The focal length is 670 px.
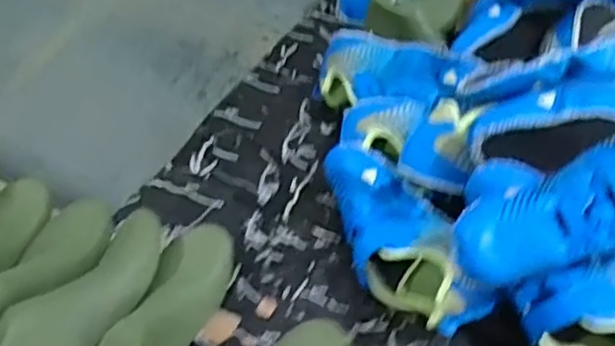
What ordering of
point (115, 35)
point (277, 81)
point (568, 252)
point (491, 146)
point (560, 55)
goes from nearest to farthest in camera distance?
point (568, 252), point (491, 146), point (560, 55), point (277, 81), point (115, 35)

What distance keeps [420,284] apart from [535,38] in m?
0.318

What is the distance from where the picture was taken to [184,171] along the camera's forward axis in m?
0.723

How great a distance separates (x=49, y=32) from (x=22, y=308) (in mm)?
503

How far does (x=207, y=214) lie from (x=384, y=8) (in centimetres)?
31.6

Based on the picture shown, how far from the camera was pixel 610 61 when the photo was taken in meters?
0.617

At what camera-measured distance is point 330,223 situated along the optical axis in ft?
2.230

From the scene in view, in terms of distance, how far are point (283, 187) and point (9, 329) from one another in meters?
0.305

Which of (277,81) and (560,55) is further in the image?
(277,81)

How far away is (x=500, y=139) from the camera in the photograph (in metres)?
0.547

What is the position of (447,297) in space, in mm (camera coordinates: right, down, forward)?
(117, 103, 553)

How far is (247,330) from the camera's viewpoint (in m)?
0.602

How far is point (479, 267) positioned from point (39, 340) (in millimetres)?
333

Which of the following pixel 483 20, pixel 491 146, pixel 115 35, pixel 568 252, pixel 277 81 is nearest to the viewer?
pixel 568 252

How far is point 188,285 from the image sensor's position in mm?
575

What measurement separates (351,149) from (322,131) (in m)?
0.113

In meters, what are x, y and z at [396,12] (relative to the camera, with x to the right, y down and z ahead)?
(0.102, -0.181, 0.783)

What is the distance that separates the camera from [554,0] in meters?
0.741

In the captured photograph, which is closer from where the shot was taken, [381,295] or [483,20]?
[381,295]

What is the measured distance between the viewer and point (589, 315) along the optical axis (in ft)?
1.661

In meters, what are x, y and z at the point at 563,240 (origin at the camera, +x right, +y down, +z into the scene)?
(0.182, 0.048, 0.476)

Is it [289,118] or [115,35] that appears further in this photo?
[115,35]

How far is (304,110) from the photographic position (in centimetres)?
78.4
